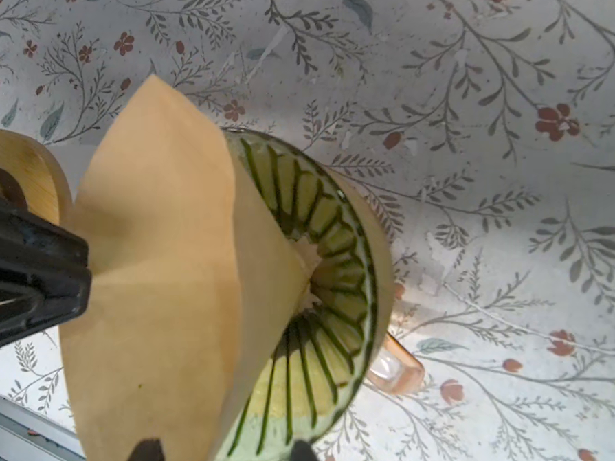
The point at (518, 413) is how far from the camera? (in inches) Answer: ~10.4 inches.
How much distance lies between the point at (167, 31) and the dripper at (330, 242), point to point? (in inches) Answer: ~9.8 inches.
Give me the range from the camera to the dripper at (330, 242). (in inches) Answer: ~5.2 inches.
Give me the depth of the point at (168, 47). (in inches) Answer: ~12.3 inches.
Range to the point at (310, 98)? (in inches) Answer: ~11.4 inches.
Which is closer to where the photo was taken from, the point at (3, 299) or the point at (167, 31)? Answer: The point at (3, 299).
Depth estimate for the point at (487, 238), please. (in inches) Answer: ~10.6 inches.
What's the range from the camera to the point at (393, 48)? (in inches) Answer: ~11.0 inches.
